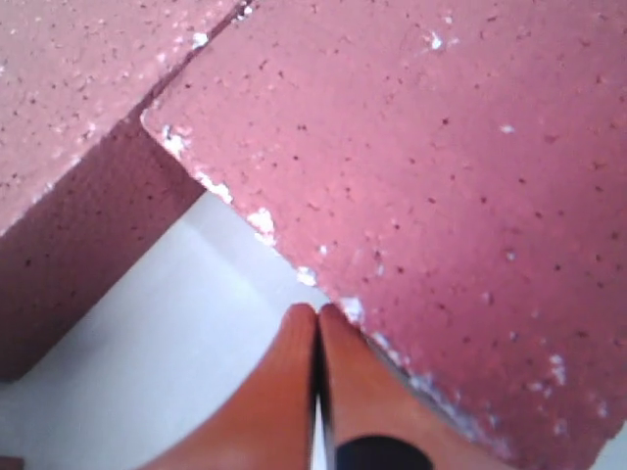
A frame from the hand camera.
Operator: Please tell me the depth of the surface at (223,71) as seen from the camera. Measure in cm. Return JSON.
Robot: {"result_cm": 12.1}
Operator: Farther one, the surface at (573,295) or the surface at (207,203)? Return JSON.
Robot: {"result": "surface at (207,203)"}
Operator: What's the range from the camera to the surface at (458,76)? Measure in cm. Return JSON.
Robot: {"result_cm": 11.1}
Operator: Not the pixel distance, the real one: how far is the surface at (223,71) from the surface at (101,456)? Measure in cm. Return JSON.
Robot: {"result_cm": 11.5}
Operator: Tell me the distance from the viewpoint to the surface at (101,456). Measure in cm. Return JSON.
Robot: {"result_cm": 14.1}
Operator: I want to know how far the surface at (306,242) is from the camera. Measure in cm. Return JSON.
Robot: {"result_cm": 10.5}
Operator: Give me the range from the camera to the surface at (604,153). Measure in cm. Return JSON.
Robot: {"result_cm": 10.1}
